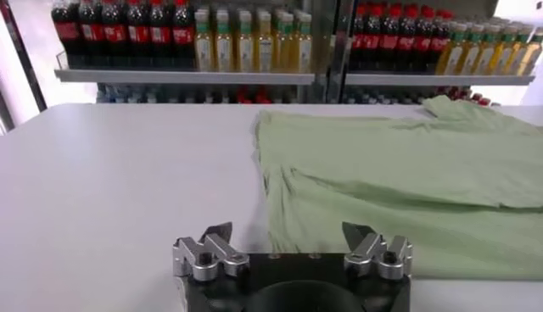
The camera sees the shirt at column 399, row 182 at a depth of 34.0 centimetres.
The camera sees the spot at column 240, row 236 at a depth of 25.5 centimetres.
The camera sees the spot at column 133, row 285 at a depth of 20.9 centimetres.
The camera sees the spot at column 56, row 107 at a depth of 47.9 centimetres.
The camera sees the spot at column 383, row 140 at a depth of 43.6 centimetres.
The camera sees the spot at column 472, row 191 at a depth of 33.2 centimetres.
